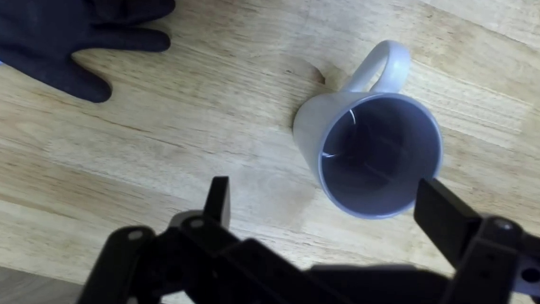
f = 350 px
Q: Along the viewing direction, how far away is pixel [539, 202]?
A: ~39.9 cm
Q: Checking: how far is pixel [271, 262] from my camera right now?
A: ~9.0 cm
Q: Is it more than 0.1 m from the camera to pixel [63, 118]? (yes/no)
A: Yes
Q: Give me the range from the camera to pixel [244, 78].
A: ~33.0 cm
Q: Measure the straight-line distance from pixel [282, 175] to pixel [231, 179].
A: ~5.2 cm
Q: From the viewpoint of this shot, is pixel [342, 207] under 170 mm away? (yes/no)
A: No
